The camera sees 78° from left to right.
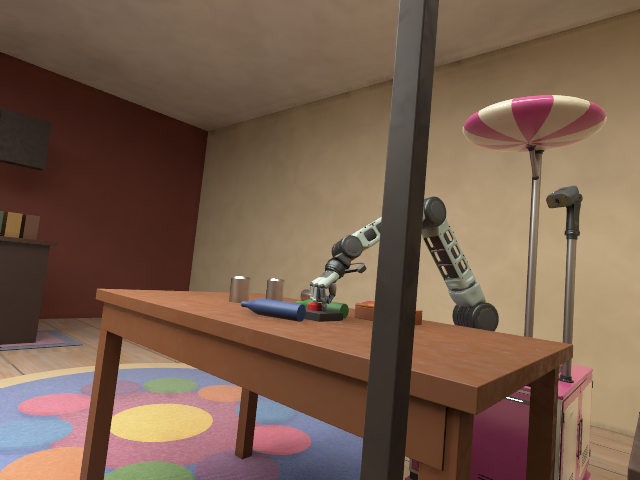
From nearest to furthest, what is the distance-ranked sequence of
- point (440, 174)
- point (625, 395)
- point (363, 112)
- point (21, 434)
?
1. point (21, 434)
2. point (625, 395)
3. point (440, 174)
4. point (363, 112)

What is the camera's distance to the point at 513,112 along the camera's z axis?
1.678m

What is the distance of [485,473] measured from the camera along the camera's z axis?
1389 millimetres

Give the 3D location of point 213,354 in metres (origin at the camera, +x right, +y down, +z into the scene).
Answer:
(-0.266, 0.286, 0.990)

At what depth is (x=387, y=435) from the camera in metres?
0.353

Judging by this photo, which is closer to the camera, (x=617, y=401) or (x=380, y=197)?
(x=617, y=401)

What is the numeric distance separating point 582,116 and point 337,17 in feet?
8.380

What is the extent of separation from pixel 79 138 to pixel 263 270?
10.119ft

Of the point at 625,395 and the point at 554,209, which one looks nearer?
the point at 625,395

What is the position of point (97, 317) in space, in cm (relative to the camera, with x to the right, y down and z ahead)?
(-315.7, 110.0, 561.4)

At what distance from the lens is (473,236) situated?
3685mm

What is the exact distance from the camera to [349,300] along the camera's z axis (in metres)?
4.511

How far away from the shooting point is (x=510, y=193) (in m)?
3.519

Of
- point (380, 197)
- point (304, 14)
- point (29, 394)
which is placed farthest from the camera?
point (380, 197)

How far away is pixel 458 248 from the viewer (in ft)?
4.985

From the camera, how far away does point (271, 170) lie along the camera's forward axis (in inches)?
223.69

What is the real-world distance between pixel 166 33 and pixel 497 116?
362.6 centimetres

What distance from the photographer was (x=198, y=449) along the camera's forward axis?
1961mm

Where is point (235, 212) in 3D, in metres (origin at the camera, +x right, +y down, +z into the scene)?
(-1.306, -0.425, 6.114)

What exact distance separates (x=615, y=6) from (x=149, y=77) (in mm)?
4894

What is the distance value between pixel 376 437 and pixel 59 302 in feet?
19.887

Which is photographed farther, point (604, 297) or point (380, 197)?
point (380, 197)

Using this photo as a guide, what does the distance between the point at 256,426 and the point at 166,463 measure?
0.616 meters
